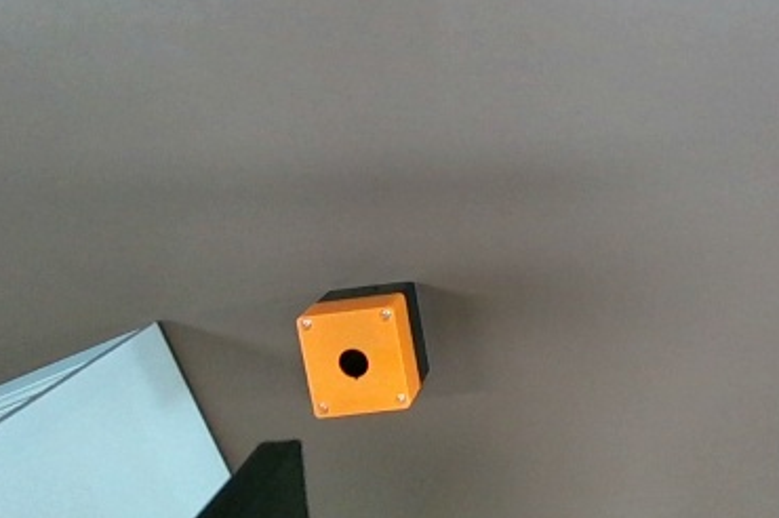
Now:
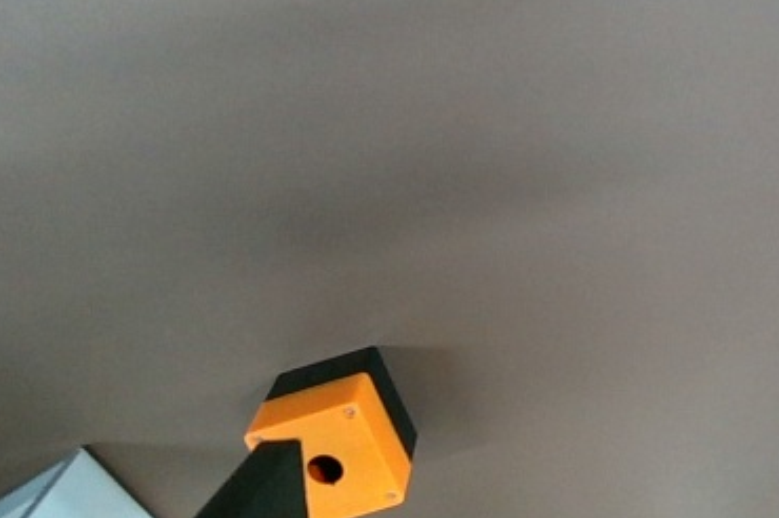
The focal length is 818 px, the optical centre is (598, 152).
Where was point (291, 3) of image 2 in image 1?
out of view
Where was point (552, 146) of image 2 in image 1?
[592, 138]
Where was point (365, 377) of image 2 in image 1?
[400, 296]
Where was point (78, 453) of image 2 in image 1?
[151, 325]
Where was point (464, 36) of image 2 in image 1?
[541, 37]
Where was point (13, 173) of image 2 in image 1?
[175, 80]
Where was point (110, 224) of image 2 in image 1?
[234, 134]
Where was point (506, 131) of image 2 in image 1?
[558, 119]
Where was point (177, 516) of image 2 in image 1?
[212, 403]
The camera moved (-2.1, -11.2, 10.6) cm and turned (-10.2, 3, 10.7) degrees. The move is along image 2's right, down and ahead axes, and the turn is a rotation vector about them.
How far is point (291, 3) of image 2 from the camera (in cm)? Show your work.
Same point in image 1: out of view, so can't triangulate
Depth ≈ 46.3 cm
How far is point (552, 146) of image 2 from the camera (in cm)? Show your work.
Same point in image 1: (592, 138)
Lens distortion: small
Without the rotation = (592, 138) rotated by (10.2, -3, -10.7) degrees = (532, -4)
Parallax in y = -4 − 146 = -150 px
Pixels from centre = -4 − 152 = -156 px
Depth = (focal length × move down − pixels from centre × move ahead) / parallax = (818 × (-11.2) − (-156) × 10.6) / (-150) = (-9161.6 − (-1653.6)) / (-150) = -7508 / (-150) = 50.1 cm
